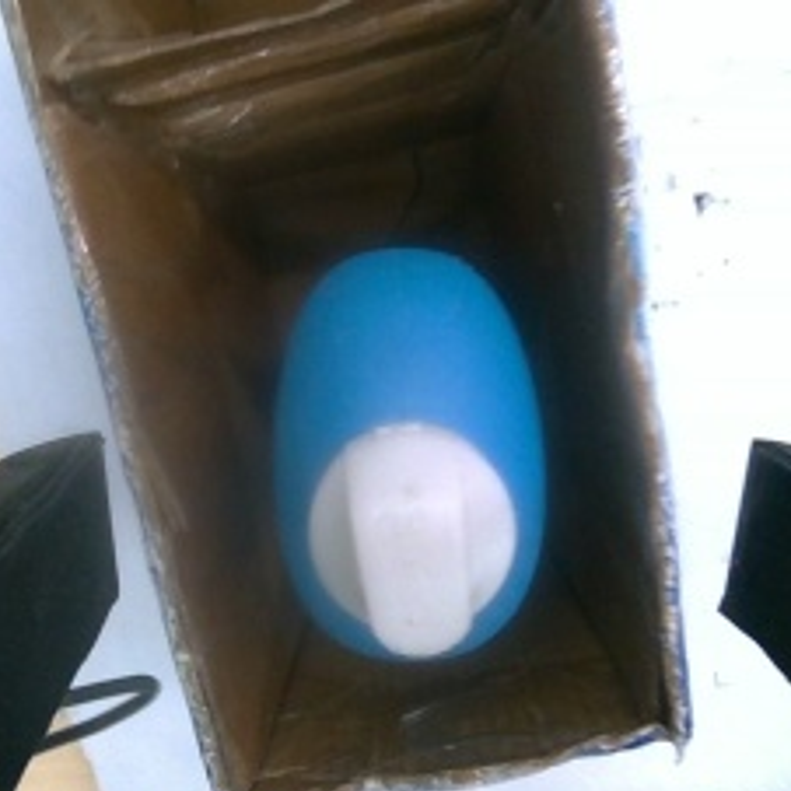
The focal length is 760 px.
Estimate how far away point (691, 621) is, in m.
0.316
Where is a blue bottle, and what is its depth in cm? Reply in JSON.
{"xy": [407, 407], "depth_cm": 12.8}
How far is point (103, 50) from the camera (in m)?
0.149
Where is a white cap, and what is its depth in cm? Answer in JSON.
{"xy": [411, 530], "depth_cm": 11.0}
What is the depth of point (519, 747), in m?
0.160
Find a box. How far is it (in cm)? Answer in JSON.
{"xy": [278, 131], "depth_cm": 21.9}
